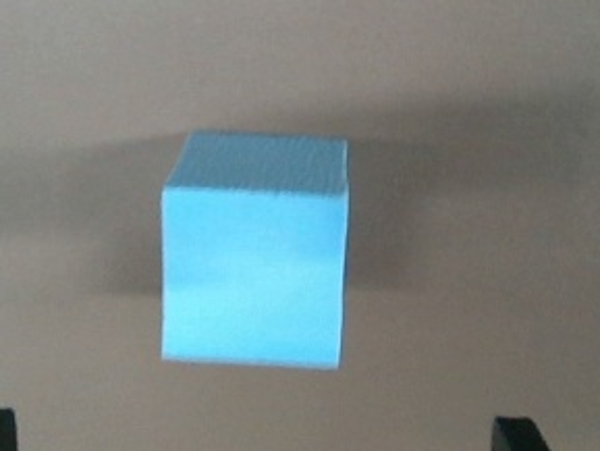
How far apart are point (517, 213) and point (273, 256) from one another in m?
0.11

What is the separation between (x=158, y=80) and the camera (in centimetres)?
28.8

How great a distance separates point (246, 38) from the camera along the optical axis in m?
0.28

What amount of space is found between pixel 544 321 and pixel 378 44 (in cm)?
13.2

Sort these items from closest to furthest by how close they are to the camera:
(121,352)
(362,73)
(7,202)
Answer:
(362,73) → (7,202) → (121,352)

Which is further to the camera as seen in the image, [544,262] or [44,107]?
[544,262]

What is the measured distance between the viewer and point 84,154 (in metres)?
0.30

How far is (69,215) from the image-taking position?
1.019 feet

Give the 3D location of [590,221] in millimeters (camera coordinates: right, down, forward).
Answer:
(111, -2, 308)

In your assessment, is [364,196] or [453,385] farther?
[453,385]

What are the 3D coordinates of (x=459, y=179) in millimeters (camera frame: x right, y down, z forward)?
(60, -17, 302)

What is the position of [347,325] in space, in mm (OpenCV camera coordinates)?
(19, 40, 329)

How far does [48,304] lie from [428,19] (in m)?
0.19

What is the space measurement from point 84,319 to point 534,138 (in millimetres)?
190

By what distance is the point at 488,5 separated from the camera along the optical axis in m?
0.28

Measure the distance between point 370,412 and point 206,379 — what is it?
0.07 m

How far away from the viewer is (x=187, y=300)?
260 millimetres

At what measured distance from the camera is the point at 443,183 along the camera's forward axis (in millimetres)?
303

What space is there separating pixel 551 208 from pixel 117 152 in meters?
0.17

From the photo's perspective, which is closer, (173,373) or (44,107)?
(44,107)

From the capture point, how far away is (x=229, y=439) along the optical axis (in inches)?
13.87

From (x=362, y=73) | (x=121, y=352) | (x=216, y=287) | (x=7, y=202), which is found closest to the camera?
(x=216, y=287)

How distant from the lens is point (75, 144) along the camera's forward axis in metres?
0.30
